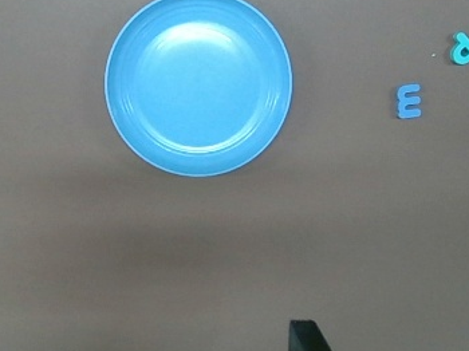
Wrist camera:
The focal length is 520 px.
Distance from the claw tips to the blue plate at (197, 82) is estimated at 42.2 centimetres.
